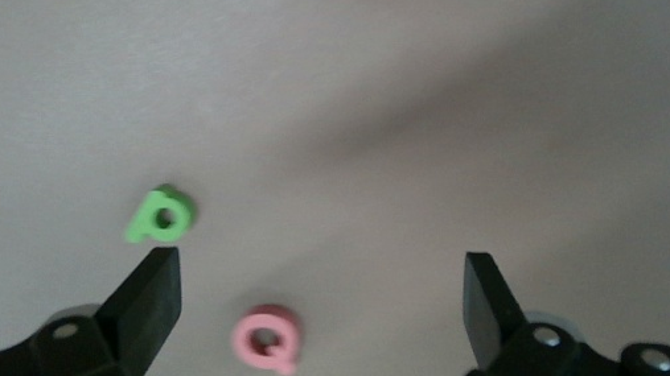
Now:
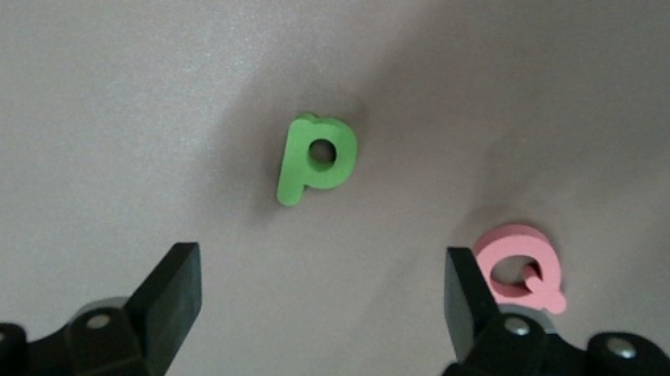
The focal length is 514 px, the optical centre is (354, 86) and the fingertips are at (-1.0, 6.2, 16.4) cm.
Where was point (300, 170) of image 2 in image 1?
[144, 222]
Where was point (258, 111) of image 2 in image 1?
[133, 173]
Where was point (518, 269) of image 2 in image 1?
[269, 338]
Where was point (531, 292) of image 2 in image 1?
[273, 355]
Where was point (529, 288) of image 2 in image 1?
[273, 352]
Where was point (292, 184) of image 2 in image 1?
[136, 229]
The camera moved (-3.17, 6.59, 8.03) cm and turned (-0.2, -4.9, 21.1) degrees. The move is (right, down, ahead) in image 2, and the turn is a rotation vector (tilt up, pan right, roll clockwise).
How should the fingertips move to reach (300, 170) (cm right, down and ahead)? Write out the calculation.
In image 1: (144, 222)
Lens distortion: small
With the camera's turn undone = (144, 222) rotated by (0.2, 4.9, -21.1) degrees = (253, 273)
Shift in y = 273 − 170 = 103 px
Pixels from centre = 273 − 86 = 187 px
Depth = (focal length × move down − pixels from centre × move ahead) / shift = (514 × 6.59 − 187 × 8.03) / 103 = (3387.26 − 1501.61) / 103 = 1885.65 / 103 = 18.3 cm
Right of the camera = (x − centre x) × depth / focal length = (300 − 354) × 18.3 / 514 = -1.9 cm
Down from the camera = (y − centre y) × depth / focal length = (170 − 86) × 18.3 / 514 = 3.0 cm
From the fingertips = (right, down, depth) − fingertips = (-1.9, 3.0, 18.3) − (-1.0, 6.2, 16.4) = (-0.9, -3.2, 1.9) cm
Between the fingers? no
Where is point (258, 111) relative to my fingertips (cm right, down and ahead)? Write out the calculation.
In image 1: (133, 173)
Lens distortion: small
With the camera's turn undone = (133, 173) rotated by (0.2, 4.9, -21.1) degrees = (226, 232)
Shift in y = 232 − 111 = 121 px
Pixels from centre = 232 − 86 = 146 px
Depth = (focal length × move down − pixels from centre × move ahead) / shift = (514 × 6.59 − 146 × 8.03) / 121 = (3387.26 − 1172.38) / 121 = 2214.88 / 121 = 18.3 cm
Right of the camera = (x − centre x) × depth / focal length = (258 − 354) × 18.3 / 514 = -3.4 cm
Down from the camera = (y − centre y) × depth / focal length = (111 − 86) × 18.3 / 514 = 0.9 cm
From the fingertips = (right, down, depth) − fingertips = (-3.4, 0.9, 18.3) − (-1.0, 6.2, 16.4) = (-2.4, -5.3, 1.9) cm
Between the fingers? no
